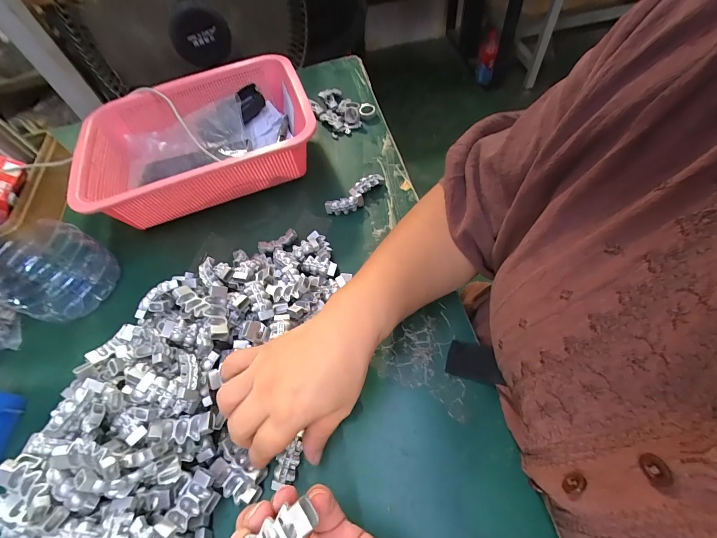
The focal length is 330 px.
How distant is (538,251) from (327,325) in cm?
15.4

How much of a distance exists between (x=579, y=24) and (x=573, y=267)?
235.8cm

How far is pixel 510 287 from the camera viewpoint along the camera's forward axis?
235 mm

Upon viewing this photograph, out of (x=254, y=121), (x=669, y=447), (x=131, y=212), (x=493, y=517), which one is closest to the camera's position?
(x=669, y=447)

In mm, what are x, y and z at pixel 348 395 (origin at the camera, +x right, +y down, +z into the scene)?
(-7, 90, 237)

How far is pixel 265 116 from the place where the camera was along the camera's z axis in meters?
0.505

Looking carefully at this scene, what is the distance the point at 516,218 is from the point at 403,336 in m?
0.156

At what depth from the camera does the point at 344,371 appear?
0.236 meters

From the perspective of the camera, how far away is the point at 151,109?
0.496m

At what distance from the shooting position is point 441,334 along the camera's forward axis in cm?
33.1

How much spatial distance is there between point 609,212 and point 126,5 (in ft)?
2.248

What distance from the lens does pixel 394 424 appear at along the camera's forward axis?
29.3 centimetres

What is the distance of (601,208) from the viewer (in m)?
0.185

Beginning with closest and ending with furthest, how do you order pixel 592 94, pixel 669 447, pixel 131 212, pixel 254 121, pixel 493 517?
1. pixel 669 447
2. pixel 592 94
3. pixel 493 517
4. pixel 131 212
5. pixel 254 121

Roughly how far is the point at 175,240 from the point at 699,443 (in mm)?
504

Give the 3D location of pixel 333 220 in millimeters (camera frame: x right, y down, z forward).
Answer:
(-32, -61, 425)

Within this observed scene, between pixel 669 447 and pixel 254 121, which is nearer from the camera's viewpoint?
pixel 669 447

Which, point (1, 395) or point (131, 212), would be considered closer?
point (1, 395)

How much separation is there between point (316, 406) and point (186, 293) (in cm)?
18.0

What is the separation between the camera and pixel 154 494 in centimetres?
25.9

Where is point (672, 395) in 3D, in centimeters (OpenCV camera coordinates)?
(14.6, 5.9, 15.6)

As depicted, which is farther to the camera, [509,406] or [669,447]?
[509,406]

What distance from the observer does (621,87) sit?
0.172 m
